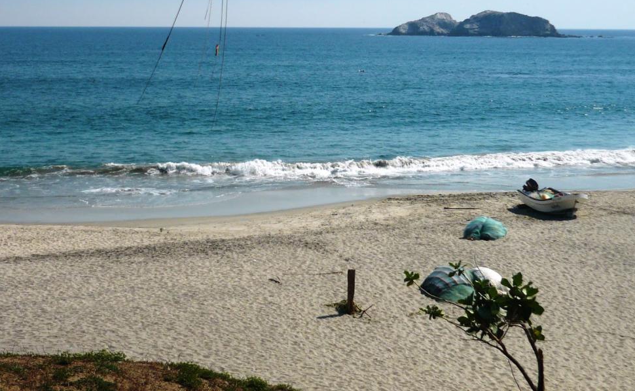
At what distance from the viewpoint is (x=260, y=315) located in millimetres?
12905

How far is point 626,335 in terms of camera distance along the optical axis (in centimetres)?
1267

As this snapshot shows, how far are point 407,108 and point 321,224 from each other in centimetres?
3000

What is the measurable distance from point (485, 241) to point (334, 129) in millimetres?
22189

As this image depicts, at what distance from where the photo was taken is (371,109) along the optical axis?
47834 mm

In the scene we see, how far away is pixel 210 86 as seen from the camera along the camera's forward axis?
192 ft

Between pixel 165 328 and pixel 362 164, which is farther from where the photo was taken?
pixel 362 164

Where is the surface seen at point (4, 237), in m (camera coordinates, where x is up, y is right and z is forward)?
(-1.25, -9.32, 18.47)

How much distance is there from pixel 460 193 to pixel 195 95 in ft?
109

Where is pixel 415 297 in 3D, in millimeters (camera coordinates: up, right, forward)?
(-2229, 2140, 14196)

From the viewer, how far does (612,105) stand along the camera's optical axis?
5187 cm

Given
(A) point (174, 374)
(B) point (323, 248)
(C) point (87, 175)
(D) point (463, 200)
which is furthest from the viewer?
(C) point (87, 175)

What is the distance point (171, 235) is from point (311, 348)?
29.0 feet

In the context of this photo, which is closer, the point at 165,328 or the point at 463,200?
the point at 165,328

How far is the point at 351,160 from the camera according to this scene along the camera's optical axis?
3106 centimetres

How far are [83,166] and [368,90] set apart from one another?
1382 inches

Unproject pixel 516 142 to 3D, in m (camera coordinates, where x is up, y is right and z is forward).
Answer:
(3.01, 11.28, 36.97)

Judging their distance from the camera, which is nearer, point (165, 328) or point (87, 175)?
point (165, 328)

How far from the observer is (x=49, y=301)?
13203 millimetres

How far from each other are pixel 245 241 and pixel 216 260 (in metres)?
1.82

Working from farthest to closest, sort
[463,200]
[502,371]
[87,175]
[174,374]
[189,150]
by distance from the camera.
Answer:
[189,150] → [87,175] → [463,200] → [502,371] → [174,374]

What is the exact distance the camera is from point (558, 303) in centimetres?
1413

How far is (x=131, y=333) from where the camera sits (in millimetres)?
11690
